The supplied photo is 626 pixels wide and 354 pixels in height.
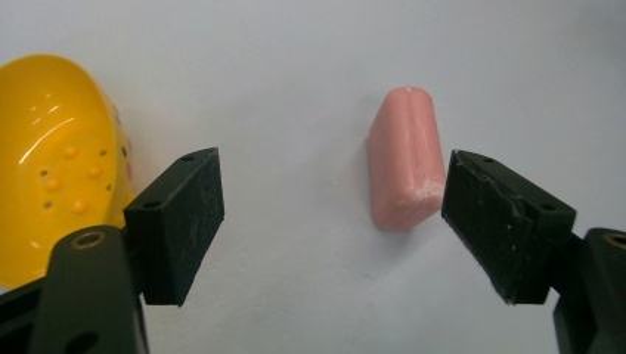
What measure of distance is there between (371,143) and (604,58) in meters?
0.264

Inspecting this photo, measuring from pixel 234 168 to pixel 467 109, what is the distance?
7.50 inches

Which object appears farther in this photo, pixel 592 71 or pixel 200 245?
pixel 592 71

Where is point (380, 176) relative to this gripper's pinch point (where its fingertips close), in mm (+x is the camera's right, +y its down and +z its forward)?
(36, 4, 87)

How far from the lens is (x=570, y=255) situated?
0.226 feet

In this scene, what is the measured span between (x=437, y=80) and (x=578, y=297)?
0.237m

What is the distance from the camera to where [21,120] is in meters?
0.177

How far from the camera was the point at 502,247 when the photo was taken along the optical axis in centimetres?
7.9

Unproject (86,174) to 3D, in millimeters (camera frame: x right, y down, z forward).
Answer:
(-130, -1, 182)

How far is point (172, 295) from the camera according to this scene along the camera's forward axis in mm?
76

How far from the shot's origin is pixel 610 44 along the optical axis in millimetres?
310

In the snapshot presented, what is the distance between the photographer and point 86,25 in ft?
0.849

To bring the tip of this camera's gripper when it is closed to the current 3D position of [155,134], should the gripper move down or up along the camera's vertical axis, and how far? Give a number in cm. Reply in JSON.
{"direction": "up", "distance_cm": 2.5}

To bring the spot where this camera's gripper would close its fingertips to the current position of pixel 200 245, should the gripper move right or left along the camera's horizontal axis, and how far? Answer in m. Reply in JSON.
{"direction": "left", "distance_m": 0.036}

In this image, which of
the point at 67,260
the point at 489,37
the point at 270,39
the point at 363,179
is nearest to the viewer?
the point at 67,260

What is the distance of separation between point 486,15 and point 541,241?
1.047ft

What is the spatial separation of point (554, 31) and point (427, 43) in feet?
0.445

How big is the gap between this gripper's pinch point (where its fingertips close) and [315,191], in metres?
0.108

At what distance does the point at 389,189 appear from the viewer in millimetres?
176

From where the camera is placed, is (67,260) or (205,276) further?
(205,276)

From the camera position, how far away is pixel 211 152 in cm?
10.1

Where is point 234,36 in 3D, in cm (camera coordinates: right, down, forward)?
(-6.7, -12.0, 27.1)

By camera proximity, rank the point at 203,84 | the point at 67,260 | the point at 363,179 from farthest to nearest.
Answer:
the point at 203,84 > the point at 363,179 > the point at 67,260

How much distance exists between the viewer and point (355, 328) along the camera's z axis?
18.1 centimetres

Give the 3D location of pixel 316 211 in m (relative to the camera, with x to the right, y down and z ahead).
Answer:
(0.002, 0.022, 0.209)

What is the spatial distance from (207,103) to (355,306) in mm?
173

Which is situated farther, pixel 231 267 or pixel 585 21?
pixel 585 21
